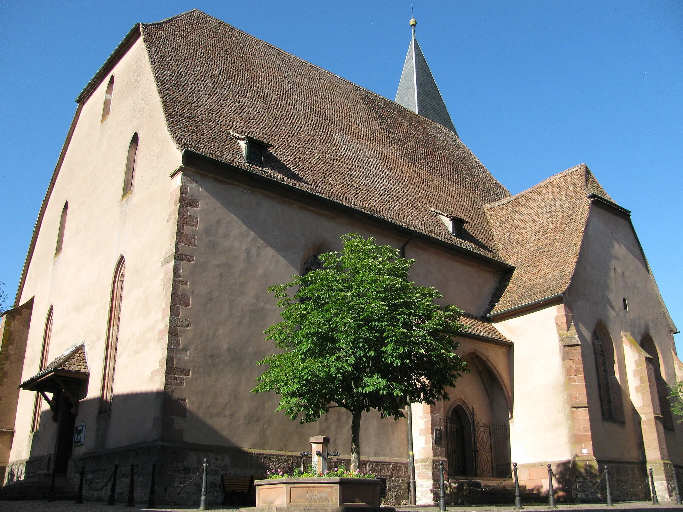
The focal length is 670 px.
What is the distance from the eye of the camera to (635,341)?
66.6ft

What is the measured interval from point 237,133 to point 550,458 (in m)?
11.6

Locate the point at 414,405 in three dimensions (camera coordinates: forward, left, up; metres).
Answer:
(16.83, -1.83, -3.73)

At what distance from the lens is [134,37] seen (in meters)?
19.1

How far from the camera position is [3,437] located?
19453mm

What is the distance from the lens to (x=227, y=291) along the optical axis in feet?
47.8

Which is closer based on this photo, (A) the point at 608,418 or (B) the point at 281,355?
(B) the point at 281,355

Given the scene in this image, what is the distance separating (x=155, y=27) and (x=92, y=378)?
1019cm

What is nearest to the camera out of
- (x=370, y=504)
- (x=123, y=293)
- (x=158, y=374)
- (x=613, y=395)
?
(x=370, y=504)

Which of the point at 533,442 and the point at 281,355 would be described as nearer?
the point at 281,355

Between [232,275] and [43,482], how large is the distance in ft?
20.6

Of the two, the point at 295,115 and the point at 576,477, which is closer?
the point at 576,477

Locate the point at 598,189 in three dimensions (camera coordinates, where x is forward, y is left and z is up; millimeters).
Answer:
(22531, -8603, 2228)

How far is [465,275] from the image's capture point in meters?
20.8

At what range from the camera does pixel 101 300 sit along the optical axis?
54.4ft

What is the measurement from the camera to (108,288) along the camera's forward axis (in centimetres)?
1639

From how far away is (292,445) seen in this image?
1464 centimetres

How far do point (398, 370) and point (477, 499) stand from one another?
5.04m

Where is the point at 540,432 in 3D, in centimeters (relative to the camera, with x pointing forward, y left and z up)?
(1784, -527, -469)

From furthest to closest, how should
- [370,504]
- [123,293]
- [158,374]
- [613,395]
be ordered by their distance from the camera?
[613,395] → [123,293] → [158,374] → [370,504]

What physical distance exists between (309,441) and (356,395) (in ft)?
7.13

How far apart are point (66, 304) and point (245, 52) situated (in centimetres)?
981

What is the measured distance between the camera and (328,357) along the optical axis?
12.5 m
